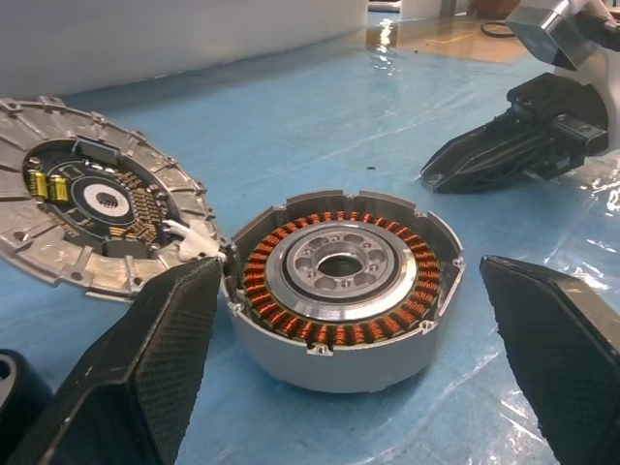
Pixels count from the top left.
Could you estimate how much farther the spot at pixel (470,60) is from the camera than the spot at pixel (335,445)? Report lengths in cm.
48.0
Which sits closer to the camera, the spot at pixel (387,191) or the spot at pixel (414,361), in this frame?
spot at pixel (414,361)
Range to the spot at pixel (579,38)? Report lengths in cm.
20.0
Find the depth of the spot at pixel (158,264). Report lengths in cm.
13.0
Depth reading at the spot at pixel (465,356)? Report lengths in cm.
15.8
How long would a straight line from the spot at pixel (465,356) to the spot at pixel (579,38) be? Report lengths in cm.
18.1
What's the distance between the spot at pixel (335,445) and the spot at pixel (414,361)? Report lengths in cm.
3.9
